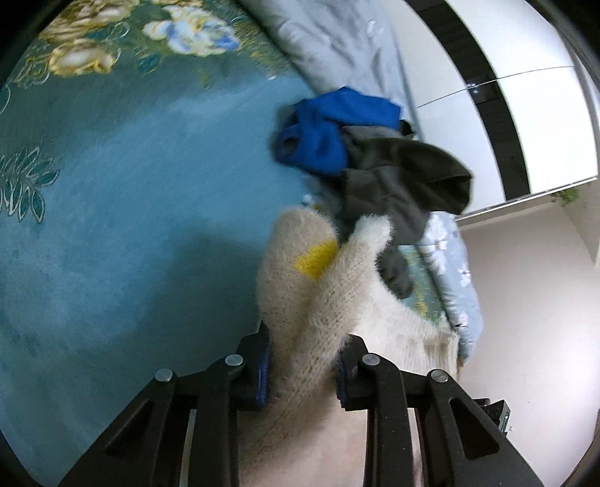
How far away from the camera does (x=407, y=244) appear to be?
324 millimetres

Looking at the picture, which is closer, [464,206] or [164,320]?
[164,320]

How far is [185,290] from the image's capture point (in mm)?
168

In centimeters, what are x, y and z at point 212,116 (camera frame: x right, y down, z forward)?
(-10.1, -16.5, 22.1)

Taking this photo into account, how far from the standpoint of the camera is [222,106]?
0.23 m

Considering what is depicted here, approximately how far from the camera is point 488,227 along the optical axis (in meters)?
2.58

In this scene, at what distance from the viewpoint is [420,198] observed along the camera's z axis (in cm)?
34.0

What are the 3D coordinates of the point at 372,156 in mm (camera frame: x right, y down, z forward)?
(117, -158, 328)

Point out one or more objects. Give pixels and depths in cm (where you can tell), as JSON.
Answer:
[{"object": "light blue flowered quilt", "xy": [338, 41]}, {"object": "dark grey garment", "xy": [405, 176], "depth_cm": 32.7}, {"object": "teal floral blanket", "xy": [113, 187], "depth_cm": 13.4}, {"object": "blue garment", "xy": [330, 127], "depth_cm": 32.2}]

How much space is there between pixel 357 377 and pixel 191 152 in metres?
0.23

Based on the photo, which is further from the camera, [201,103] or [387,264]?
[387,264]

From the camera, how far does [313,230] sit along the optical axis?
0.389 feet

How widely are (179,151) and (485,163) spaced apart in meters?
1.92

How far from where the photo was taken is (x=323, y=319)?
0.310 feet

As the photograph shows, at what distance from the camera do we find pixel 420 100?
3.701 feet

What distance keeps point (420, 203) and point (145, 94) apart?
42.4cm

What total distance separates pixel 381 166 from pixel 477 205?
1800mm

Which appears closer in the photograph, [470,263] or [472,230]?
[470,263]
